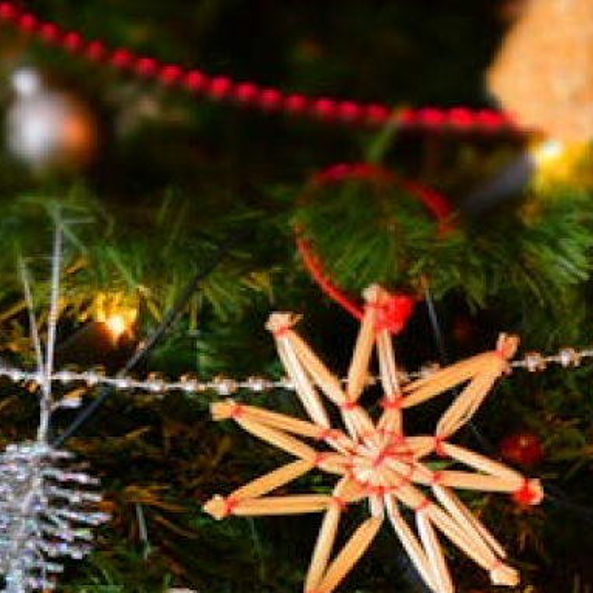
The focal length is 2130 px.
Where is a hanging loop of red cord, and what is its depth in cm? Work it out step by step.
Pixel: (321, 273)
Opposite edges: (359, 318), (375, 164)
Apparent span = √((375 - 359)² + (318 - 164)²) = 155 px
Physical span ≈ 4.4 cm
Distance = focal length · physical span / apparent span = 2130 · 4.4 / 155 = 60.5 cm
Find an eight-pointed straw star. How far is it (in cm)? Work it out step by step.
Pixel: (378, 455)
Opposite edges: (270, 329), (517, 576)
Apparent span = √((517 - 270)² + (576 - 329)²) = 349 px
Physical span ≈ 10.4 cm
Distance = focal length · physical span / apparent span = 2130 · 10.4 / 349 = 63.5 cm
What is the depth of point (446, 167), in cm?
55.0
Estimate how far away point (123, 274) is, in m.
0.608
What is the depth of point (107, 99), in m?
0.537
